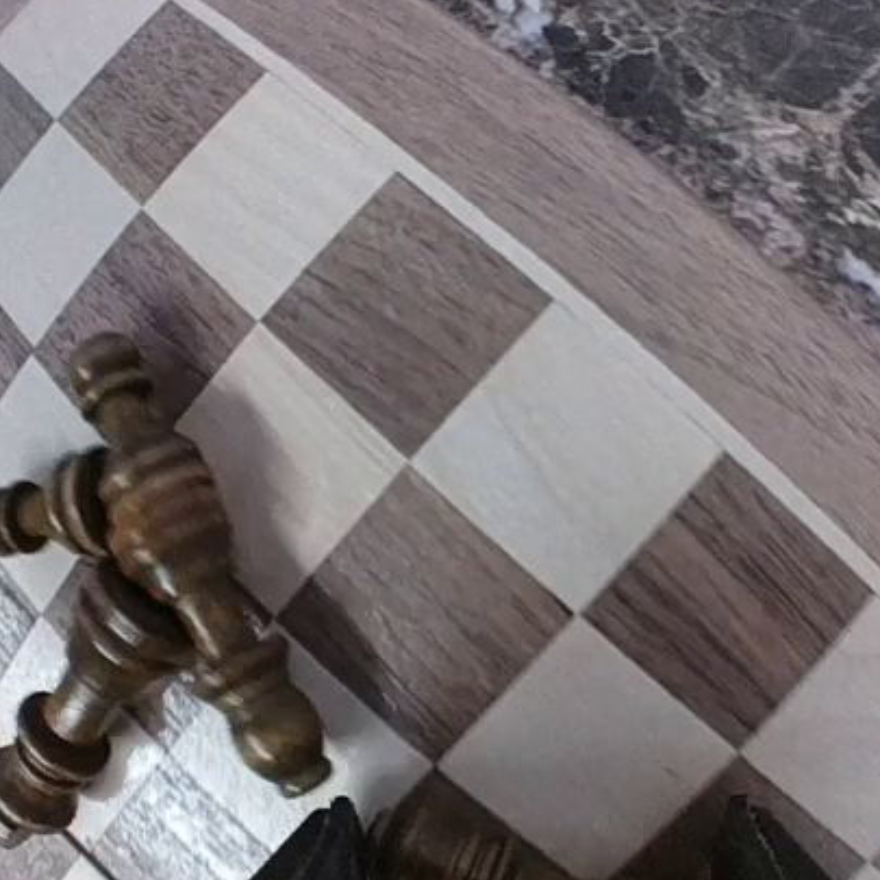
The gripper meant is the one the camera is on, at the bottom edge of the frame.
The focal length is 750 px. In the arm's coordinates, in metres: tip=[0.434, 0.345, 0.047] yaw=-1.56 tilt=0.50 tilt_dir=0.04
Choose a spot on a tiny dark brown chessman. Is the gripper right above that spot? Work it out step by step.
Tiny dark brown chessman: at (168, 520)
Where the gripper would land: (539, 836)
Gap right in the picture ≈ -0.048 m
Gap up in the picture ≈ 0.045 m
Picture right, in the arm's axes = (cos(yaw), sin(yaw)) = (cos(-1.56), sin(-1.56)) = (0.011, -1.000)
Picture up, in the arm's axes = (-sin(yaw), cos(yaw)) = (1.000, 0.011)
Move = gap right × picture right + gap up × picture up = -0.048 × (0.011, -1.000) + 0.045 × (1.000, 0.011) = (0.044, 0.048) m
Target = tip + move = (0.434, 0.345) + (0.044, 0.048) = (0.478, 0.393) m
Distance to move = √(0.044² + 0.048²) = 0.065 m
Lined up (within 0.02 m)? 0.065 ≥ 0.02, so no
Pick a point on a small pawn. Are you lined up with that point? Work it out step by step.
Small pawn: at (129, 642)
Where the gripper would land: (539, 836)
Gap right in the picture ≈ -0.054 m
Gap up in the picture ≈ 0.029 m
Picture right, in the arm's axes = (cos(yaw), sin(yaw)) = (cos(-1.56), sin(-1.56)) = (0.011, -1.000)
Picture up, in the arm's axes = (-sin(yaw), cos(yaw)) = (1.000, 0.011)
Move = gap right × picture right + gap up × picture up = -0.054 × (0.011, -1.000) + 0.029 × (1.000, 0.011) = (0.028, 0.054) m
Target = tip + move = (0.434, 0.345) + (0.028, 0.054) = (0.462, 0.399) m
Distance to move = √(0.028² + 0.054²) = 0.061 m
Lined up (within 0.02 m)? 0.061 ≥ 0.02, so no
